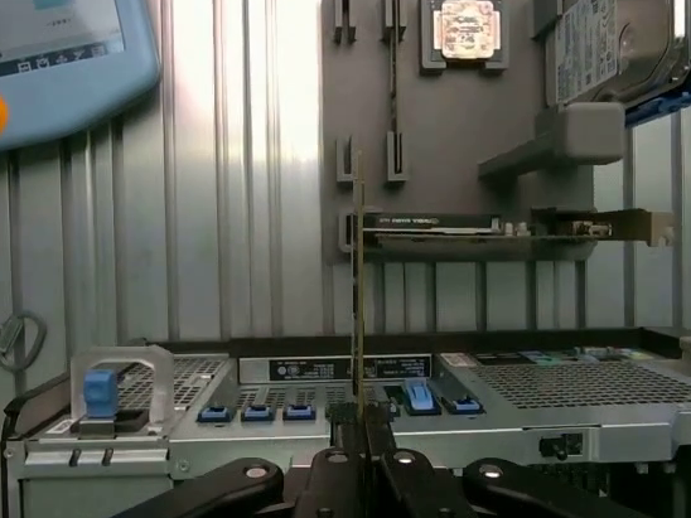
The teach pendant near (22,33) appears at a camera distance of 13 in.
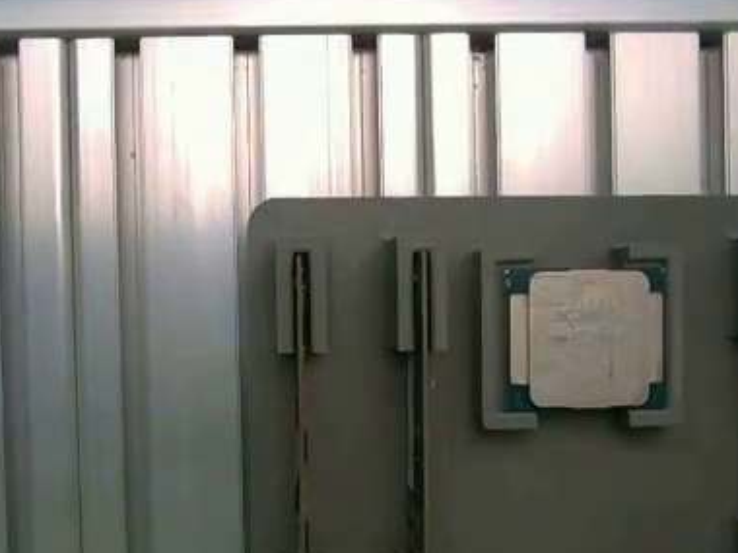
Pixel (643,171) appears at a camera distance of 11 in.
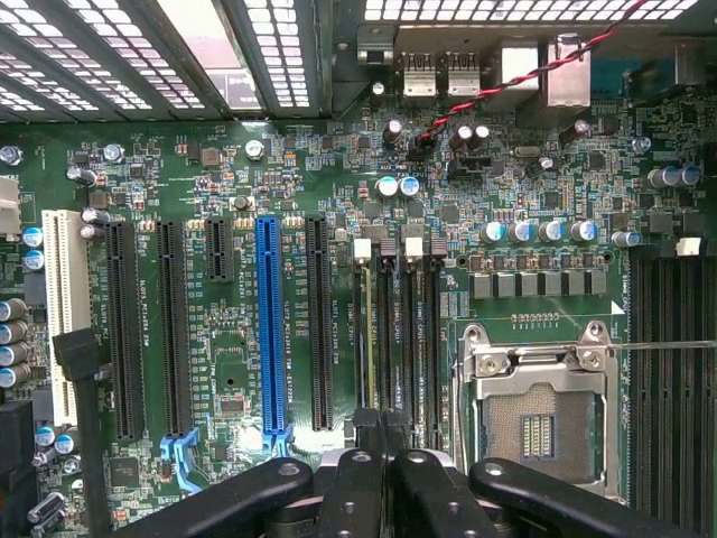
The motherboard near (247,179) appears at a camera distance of 7 in.
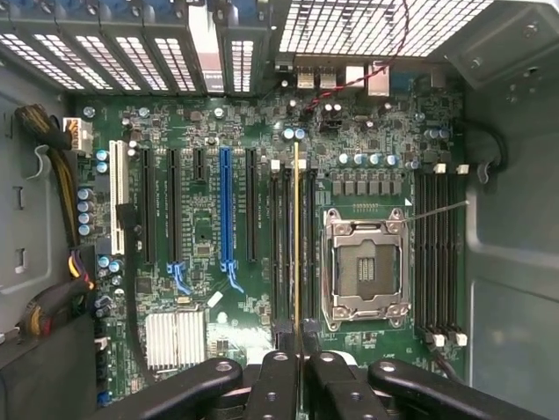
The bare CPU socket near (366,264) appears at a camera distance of 11 in.
